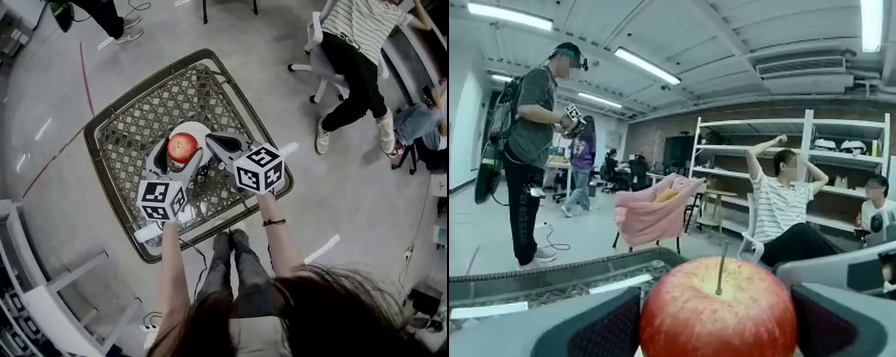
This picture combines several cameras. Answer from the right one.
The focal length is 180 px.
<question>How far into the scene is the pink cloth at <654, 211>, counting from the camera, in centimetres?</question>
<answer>143.6 centimetres</answer>
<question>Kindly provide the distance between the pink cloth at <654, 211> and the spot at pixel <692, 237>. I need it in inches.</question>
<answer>52.3 inches</answer>
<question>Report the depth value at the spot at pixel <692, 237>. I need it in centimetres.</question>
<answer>254.0 centimetres</answer>
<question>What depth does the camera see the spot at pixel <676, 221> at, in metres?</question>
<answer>1.553 metres</answer>
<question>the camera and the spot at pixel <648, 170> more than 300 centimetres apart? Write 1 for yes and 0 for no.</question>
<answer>1</answer>
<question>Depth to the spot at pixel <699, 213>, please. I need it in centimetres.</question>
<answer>285.9 centimetres</answer>
